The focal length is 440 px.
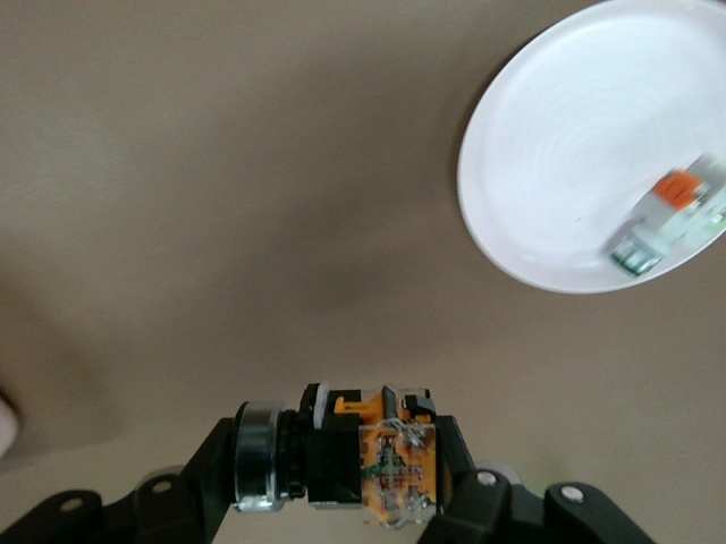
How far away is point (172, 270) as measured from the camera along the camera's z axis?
0.369 metres

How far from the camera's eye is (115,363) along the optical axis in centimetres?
43.2

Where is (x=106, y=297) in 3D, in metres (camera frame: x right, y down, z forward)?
(-0.233, 0.021, 0.391)

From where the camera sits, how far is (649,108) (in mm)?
266

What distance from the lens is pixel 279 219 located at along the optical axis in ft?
1.100

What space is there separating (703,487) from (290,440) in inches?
19.91

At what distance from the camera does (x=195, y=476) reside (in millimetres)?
117

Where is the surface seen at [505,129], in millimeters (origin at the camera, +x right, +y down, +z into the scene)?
(89, -92, 280)

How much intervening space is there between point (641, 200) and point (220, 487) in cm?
30.4

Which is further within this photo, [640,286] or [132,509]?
[640,286]

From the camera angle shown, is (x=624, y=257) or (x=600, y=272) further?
(x=600, y=272)

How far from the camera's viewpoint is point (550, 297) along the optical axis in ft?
1.141

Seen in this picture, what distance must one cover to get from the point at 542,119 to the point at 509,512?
24.4 centimetres

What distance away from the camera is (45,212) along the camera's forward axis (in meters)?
0.352

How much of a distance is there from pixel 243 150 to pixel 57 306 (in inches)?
9.79

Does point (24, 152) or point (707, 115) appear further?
point (24, 152)

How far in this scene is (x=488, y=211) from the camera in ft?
1.008

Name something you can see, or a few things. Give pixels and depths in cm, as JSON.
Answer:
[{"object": "orange switch", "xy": [340, 453], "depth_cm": 13.3}, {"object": "plate", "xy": [556, 159], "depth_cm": 28.7}]
